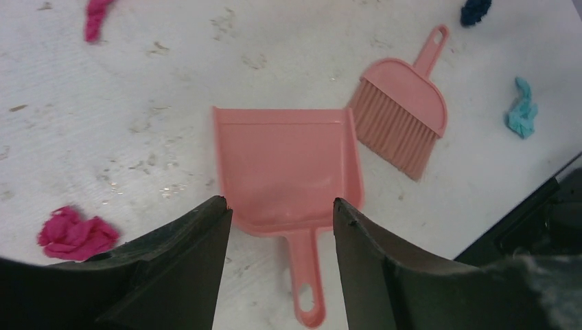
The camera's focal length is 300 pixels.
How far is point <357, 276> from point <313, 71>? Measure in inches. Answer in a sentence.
Point <357, 276> and point <313, 71> sit about 10.5in from each other.
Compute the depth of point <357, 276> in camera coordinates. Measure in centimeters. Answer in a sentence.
The z-distance from the camera to point <357, 276> is 9.3cm.
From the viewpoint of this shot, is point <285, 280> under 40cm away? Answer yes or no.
Yes.
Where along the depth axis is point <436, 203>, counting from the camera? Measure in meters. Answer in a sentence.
The depth of point <436, 203> is 0.348m.
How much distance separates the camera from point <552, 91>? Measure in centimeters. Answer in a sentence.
Point <552, 91> has a depth from the camera of 42.1cm.
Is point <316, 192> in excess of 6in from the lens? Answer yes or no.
Yes.
